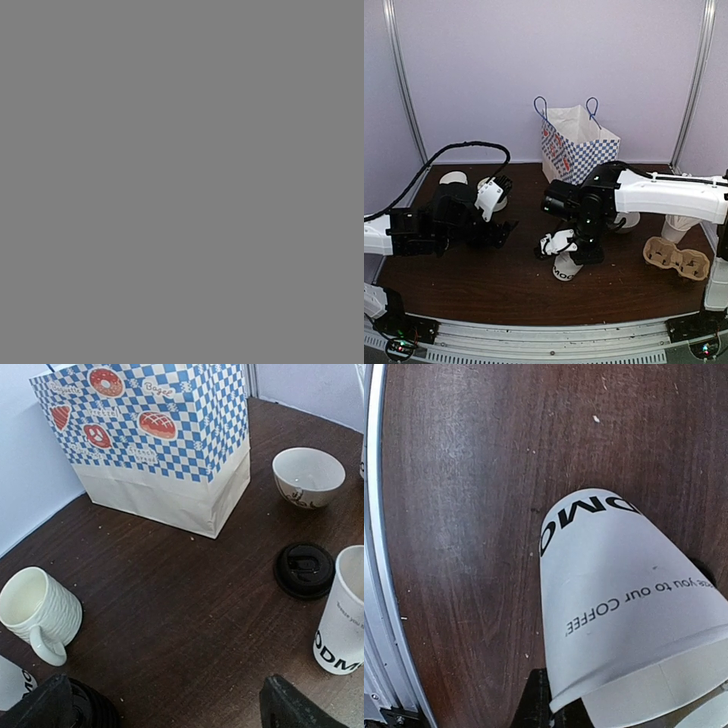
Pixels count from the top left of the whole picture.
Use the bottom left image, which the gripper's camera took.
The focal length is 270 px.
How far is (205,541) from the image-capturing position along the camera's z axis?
1.317 feet

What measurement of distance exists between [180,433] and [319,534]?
0.819 feet

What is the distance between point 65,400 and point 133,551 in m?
0.25

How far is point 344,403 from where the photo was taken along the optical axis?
54.4cm

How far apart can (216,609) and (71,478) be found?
433mm

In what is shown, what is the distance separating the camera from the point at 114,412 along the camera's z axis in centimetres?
29.8

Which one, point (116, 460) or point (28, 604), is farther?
point (116, 460)

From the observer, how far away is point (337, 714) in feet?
0.70

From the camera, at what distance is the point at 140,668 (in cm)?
29.6

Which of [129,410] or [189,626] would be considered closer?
[129,410]

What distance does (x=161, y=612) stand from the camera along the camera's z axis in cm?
34.0

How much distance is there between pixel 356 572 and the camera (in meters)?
0.22

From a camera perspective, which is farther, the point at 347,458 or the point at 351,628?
the point at 347,458

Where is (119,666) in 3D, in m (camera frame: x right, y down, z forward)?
(-0.077, 0.151, 0.302)

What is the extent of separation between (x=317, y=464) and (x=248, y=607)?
272mm

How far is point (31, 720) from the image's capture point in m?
0.06

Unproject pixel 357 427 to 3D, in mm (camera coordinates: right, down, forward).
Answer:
(465, -312, 550)
